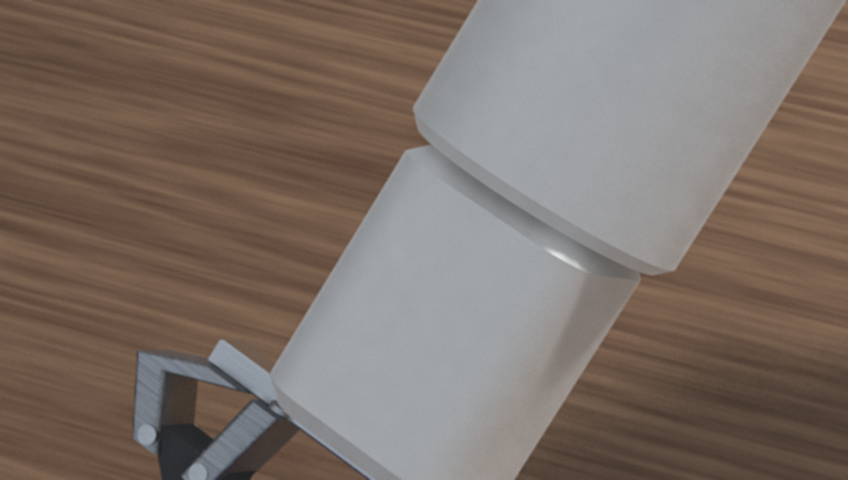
**Question:** At what distance from the camera does the point at (269, 445) appear?
**Answer:** 490mm

**Question:** Depth to the point at (601, 294), please.
**Answer:** 461mm

**Question:** The point at (746, 321) is it farther from camera than the point at (205, 443)? Answer yes or no.
**Answer:** yes

**Question:** Is it the point at (77, 326) or the point at (445, 390) that's closer to the camera?
**Answer:** the point at (445, 390)

